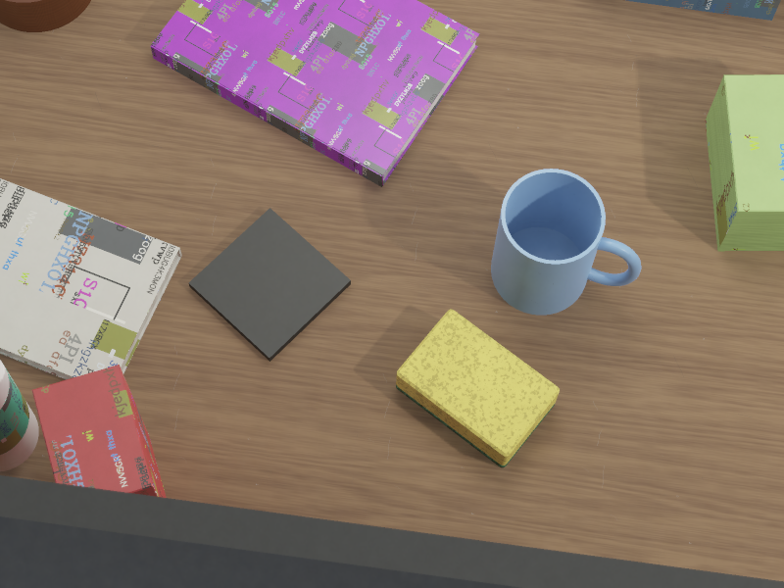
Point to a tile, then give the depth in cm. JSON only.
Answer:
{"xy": [269, 284], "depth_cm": 131.6}

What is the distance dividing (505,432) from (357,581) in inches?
17.16

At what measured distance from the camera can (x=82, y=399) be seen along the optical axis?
3.650ft

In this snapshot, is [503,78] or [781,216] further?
[503,78]

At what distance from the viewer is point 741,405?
1294mm

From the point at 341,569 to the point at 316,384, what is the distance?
497 millimetres

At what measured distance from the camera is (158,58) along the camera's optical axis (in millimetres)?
1392

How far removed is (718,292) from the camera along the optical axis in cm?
132.8

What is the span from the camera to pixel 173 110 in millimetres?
1381

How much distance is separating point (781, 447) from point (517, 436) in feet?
0.69

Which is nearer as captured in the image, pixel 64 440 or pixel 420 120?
pixel 64 440

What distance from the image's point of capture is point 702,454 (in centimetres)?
127.9

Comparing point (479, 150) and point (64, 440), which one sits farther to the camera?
point (479, 150)

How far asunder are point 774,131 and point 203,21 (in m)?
0.48

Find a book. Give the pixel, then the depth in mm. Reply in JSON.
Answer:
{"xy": [324, 69], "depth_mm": 1373}

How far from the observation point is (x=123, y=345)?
128.5 cm

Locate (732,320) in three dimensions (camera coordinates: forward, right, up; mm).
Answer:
(1320, 272, -22)

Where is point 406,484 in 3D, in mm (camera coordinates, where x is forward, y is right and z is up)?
(1266, 11, -146)

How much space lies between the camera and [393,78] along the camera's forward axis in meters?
1.37
